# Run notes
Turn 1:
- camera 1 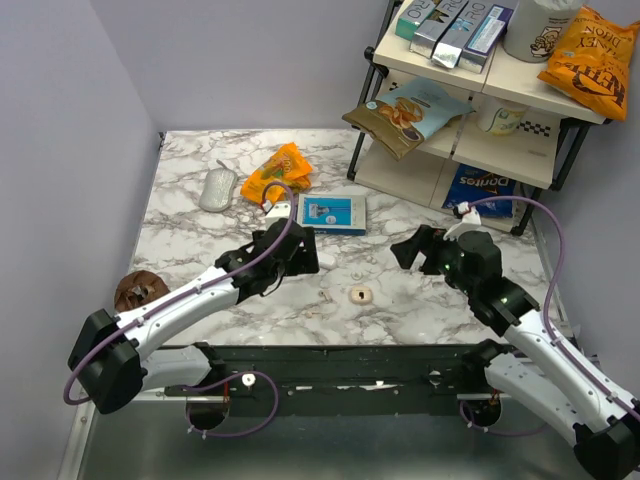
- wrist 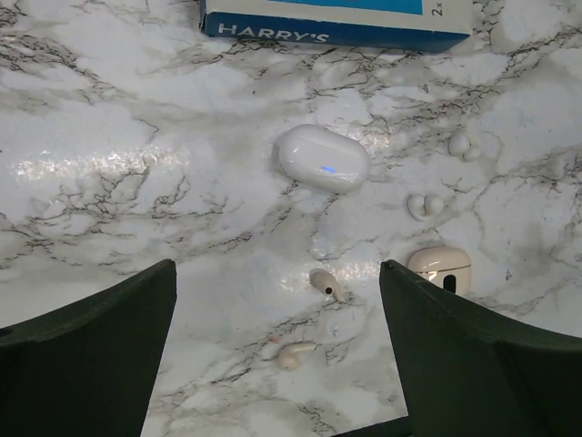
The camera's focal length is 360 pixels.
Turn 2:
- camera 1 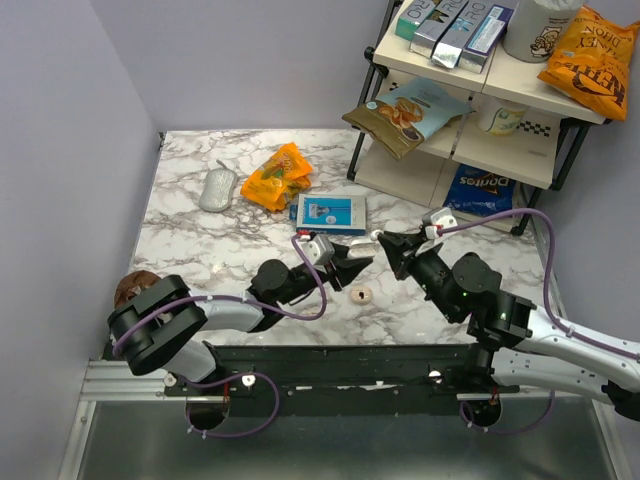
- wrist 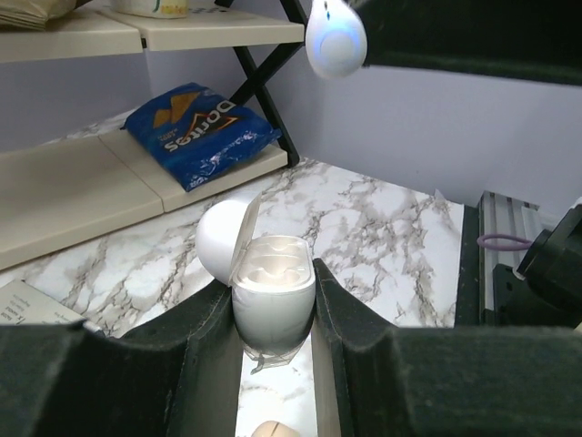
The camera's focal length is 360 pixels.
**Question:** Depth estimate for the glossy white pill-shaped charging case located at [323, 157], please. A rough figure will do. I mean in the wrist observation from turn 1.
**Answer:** 0.24 m

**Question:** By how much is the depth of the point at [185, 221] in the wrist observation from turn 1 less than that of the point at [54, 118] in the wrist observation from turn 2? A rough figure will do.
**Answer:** 0.37 m

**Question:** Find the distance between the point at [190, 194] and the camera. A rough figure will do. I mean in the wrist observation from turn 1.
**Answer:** 0.25 m

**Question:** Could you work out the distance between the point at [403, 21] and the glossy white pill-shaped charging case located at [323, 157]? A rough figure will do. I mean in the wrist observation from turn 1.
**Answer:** 0.11 m

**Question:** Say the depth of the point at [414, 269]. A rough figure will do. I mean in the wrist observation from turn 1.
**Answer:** 0.28 m

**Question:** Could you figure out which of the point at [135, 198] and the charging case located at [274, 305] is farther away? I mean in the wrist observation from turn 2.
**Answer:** the point at [135, 198]

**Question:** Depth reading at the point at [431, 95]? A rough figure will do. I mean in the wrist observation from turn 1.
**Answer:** 0.29 m

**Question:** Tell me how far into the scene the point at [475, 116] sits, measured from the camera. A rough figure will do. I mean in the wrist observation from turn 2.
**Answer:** 0.58 m

